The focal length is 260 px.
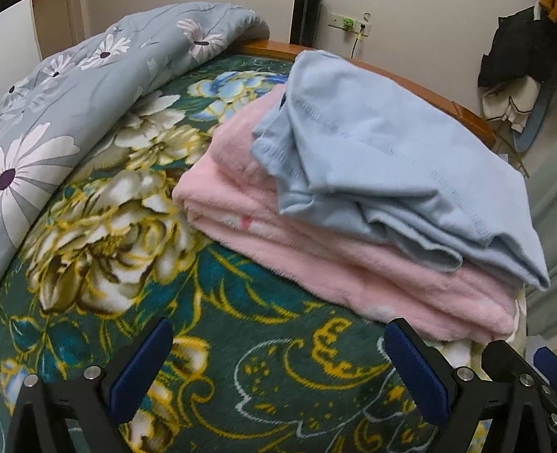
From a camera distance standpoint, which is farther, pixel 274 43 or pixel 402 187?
pixel 274 43

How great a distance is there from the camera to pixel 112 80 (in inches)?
10.62

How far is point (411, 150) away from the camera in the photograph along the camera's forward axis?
0.507ft

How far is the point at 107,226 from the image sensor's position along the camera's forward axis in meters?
0.209

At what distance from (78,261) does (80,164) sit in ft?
0.501

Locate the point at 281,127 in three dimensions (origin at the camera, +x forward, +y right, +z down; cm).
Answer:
(15.5, 0.2, -6.3)

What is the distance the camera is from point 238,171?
0.171 metres

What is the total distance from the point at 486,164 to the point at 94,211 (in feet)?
1.243

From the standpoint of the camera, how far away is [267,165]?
152mm

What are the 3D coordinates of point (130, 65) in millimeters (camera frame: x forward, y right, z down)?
(292, -228, -256)

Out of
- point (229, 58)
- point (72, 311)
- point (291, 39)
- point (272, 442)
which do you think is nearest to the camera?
point (272, 442)

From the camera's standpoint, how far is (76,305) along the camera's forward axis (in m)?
0.162

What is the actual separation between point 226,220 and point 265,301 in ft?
0.220

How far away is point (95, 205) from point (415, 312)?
317 mm

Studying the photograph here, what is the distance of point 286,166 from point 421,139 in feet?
0.344

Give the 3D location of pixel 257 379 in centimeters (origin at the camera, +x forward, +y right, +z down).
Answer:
(15.0, -1.4, 10.2)

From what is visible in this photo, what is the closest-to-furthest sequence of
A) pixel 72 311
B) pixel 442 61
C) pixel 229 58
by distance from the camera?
pixel 72 311 < pixel 229 58 < pixel 442 61

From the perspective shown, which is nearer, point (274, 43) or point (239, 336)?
point (239, 336)

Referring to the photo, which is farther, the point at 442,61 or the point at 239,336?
the point at 442,61

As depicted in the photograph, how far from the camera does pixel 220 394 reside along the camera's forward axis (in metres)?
0.141

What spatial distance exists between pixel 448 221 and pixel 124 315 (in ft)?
0.787

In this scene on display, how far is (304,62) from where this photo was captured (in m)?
0.173

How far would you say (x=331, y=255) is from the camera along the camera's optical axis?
0.593ft
